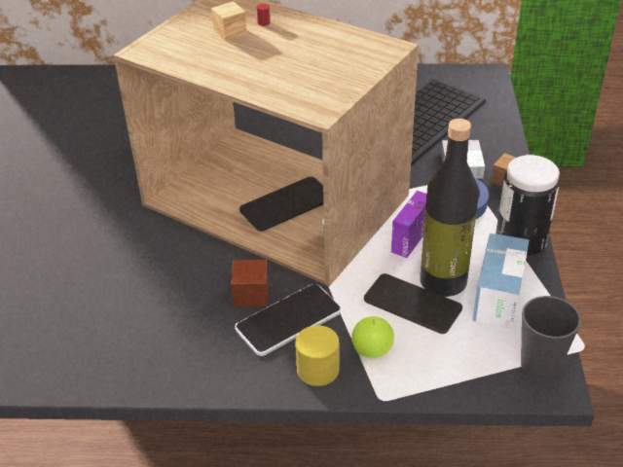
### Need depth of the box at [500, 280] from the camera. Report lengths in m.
1.33 m

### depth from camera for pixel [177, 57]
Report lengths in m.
1.38 m

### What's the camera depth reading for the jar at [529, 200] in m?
1.39 m

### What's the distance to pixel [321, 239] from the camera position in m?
1.50 m

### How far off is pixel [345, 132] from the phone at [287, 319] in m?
0.30 m

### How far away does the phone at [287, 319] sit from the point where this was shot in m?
1.37 m

